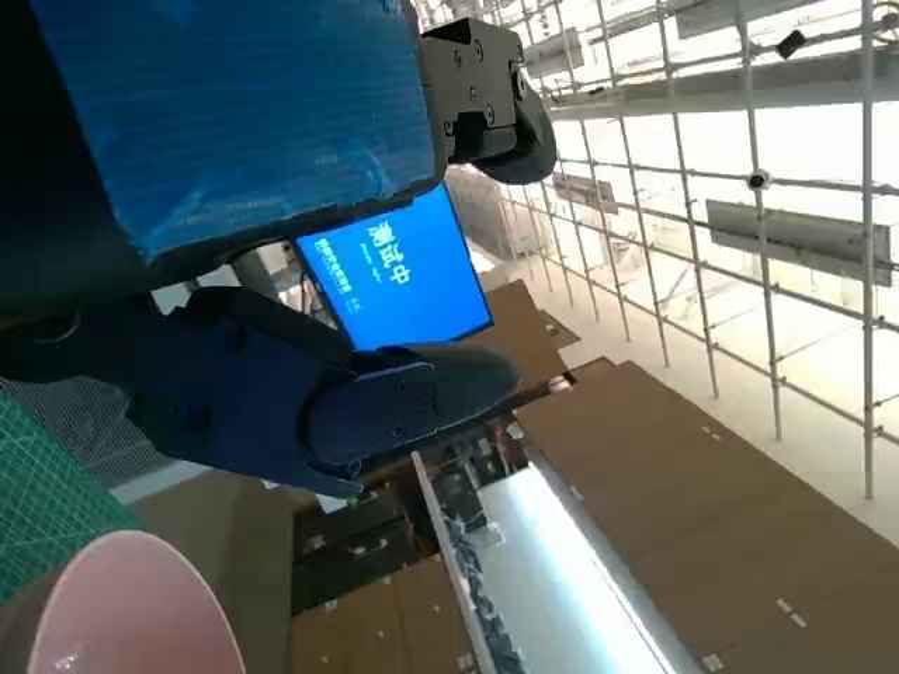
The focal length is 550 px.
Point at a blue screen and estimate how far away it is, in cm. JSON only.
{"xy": [395, 281], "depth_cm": 130.9}
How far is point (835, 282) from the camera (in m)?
3.072
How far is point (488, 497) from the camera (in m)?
3.526
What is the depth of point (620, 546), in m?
2.459
